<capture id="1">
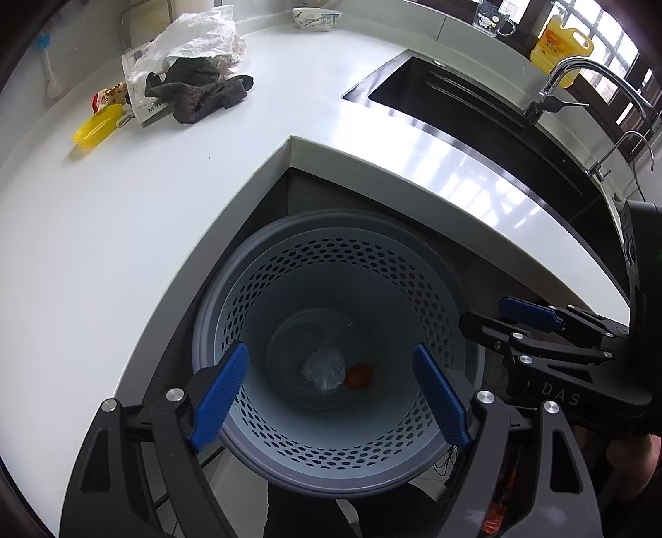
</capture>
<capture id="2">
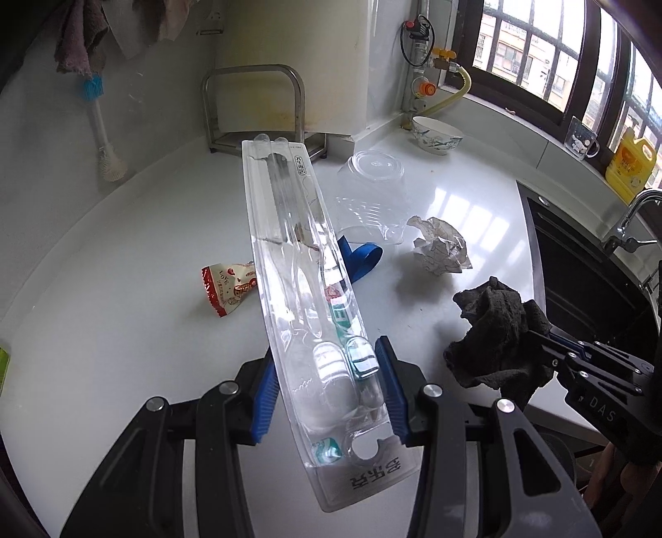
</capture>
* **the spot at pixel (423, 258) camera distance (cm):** 23.5
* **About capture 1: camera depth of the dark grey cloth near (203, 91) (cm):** 17.5
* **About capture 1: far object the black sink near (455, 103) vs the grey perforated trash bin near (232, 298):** black sink
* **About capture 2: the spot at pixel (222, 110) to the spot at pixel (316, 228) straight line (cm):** 37.6
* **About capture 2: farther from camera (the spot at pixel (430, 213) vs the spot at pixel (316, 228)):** spot at pixel (430, 213)
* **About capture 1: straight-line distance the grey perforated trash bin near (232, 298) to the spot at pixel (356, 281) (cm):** 17.9
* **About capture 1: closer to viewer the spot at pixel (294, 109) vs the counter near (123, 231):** counter near (123, 231)
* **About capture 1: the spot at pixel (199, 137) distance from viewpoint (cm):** 17.5
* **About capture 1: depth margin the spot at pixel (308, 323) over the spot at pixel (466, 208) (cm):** 25.6
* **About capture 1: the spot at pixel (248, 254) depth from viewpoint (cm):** 20.8
